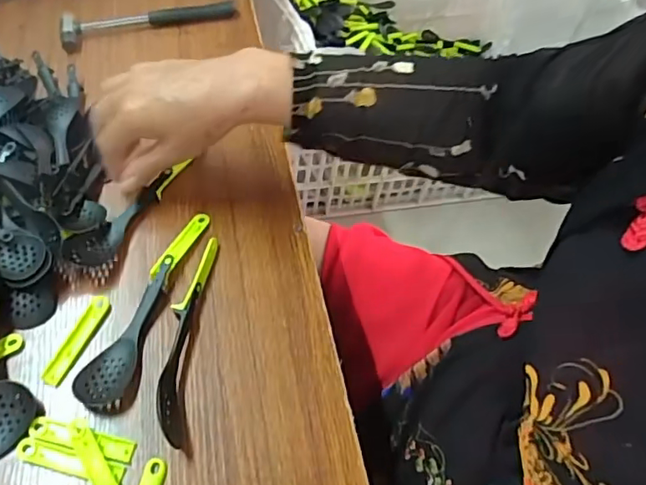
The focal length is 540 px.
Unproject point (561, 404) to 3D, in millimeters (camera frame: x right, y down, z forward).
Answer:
(117, 81, 291)

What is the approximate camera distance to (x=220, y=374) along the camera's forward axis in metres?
0.405

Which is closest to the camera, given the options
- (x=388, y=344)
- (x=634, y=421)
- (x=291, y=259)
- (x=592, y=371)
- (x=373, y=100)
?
(x=634, y=421)

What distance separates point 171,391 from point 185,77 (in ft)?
0.777

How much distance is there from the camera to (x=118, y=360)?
39.5 cm

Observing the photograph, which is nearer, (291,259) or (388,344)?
(291,259)

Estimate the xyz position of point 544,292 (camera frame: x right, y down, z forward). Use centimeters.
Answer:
(13.9, 3.2, 36.8)

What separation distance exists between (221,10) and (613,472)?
1.950ft

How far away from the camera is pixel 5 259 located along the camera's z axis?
1.356 ft

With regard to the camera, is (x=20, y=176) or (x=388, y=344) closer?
(x=20, y=176)

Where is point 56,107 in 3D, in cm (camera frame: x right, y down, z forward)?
(-27.3, -13.8, 52.3)

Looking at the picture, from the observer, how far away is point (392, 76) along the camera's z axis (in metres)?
0.419

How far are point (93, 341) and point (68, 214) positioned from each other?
119mm

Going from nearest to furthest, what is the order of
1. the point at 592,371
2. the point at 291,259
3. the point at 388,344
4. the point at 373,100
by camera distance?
the point at 592,371 < the point at 373,100 < the point at 291,259 < the point at 388,344

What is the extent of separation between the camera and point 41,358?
398 millimetres

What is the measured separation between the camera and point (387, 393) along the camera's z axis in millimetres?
521

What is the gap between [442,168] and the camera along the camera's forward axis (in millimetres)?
456

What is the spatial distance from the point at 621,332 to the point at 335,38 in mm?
1167

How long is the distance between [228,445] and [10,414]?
0.520ft

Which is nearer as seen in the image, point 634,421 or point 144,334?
point 634,421

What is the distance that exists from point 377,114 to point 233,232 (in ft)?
0.520

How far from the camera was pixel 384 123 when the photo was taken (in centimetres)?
42.9

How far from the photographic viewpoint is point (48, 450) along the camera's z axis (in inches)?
14.06
